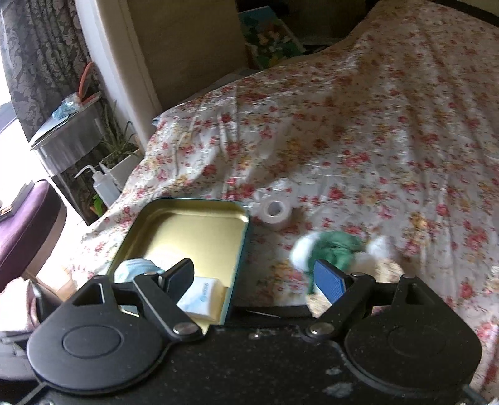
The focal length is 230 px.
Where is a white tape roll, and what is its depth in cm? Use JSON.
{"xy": [274, 212], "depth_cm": 34.1}
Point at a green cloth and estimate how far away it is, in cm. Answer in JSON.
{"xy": [336, 246], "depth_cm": 25.1}
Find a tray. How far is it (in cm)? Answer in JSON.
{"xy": [172, 230], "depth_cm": 37.0}
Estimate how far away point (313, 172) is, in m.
0.38
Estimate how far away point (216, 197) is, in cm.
39.1
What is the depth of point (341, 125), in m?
0.44
